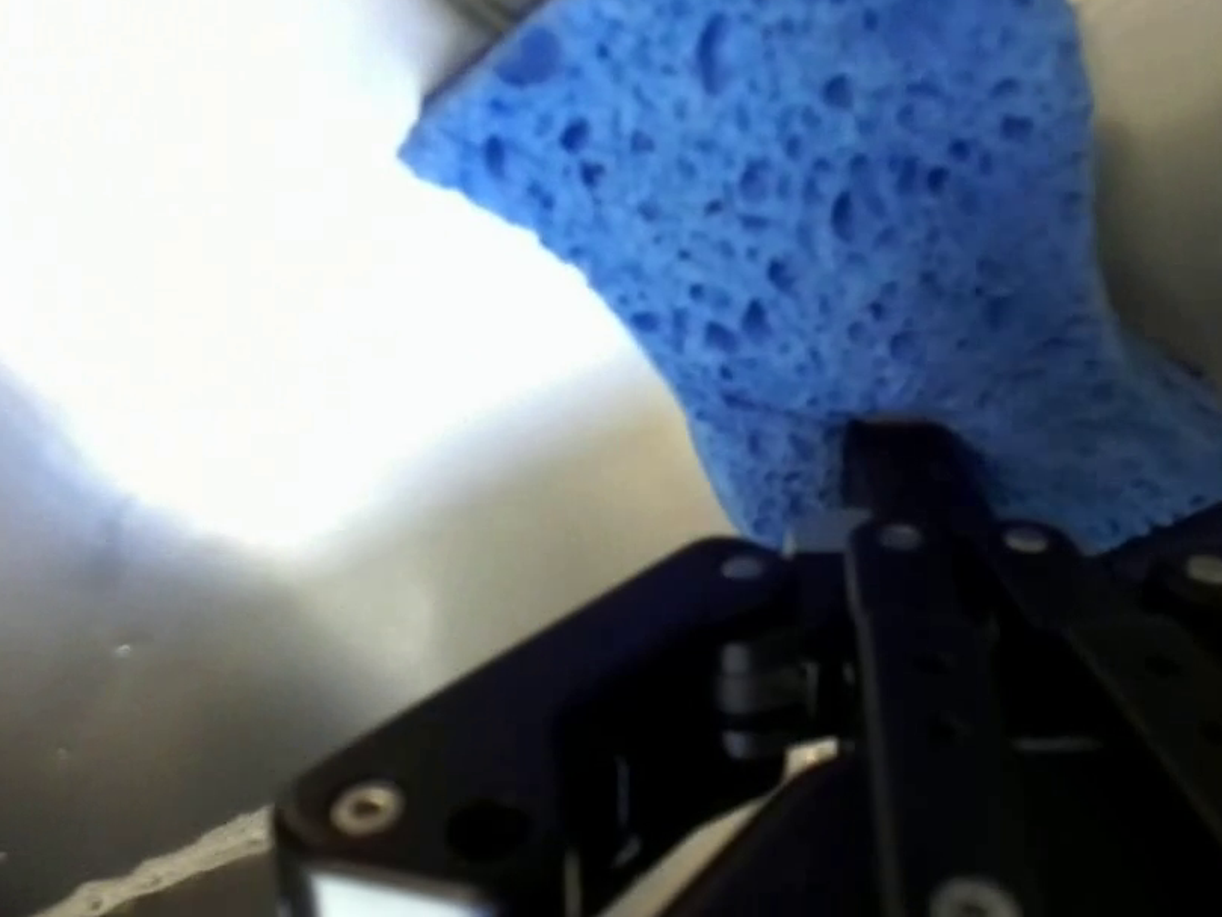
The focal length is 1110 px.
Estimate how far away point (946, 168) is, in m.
0.14
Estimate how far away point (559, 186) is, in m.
0.14
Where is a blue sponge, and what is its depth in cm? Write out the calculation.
Pixel: (769, 126)
Endpoints: (690, 422), (1085, 77)
Size in pixels = √((1085 - 690)² + (422 - 77)²) = 524 px
True size ≈ 6.9 cm
Depth = focal length × true size / size in pixels = 1110 × 6.9 / 524 = 14.6 cm
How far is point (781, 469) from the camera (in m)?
0.16
